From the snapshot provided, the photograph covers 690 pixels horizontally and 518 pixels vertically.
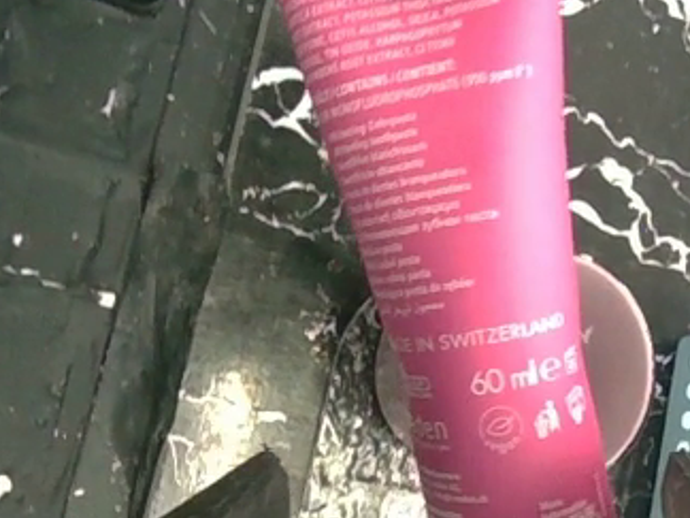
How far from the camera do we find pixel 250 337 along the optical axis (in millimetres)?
387

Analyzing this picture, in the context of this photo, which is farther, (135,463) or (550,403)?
(135,463)

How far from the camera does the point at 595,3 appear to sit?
1.536 feet

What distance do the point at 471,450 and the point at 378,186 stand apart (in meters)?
0.039

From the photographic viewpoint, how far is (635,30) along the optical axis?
0.475m

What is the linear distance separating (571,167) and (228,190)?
169mm

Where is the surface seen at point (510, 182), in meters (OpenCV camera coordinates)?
(0.023, -0.010, 0.125)

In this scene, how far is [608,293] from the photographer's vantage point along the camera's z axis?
0.347 meters

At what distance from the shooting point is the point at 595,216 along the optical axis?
1.484 ft

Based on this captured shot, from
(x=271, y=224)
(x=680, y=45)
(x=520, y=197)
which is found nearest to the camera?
(x=520, y=197)

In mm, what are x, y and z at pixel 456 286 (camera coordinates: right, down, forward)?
(15, 4, 126)

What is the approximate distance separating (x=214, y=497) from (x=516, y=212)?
54 millimetres

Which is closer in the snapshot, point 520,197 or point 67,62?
point 520,197

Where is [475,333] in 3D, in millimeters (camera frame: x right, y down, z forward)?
(18, 10, 125)

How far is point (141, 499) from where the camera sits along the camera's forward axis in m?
0.369

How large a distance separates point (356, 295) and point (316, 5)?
0.277 meters

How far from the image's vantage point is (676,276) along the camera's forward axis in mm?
465

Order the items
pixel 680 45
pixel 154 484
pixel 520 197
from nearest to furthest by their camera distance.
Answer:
pixel 520 197, pixel 154 484, pixel 680 45

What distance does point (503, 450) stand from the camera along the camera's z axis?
125 millimetres

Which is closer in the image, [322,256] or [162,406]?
[162,406]

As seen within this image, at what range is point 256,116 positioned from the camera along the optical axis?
0.402 meters

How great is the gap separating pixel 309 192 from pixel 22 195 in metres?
0.111

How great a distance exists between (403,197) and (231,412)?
0.876 ft
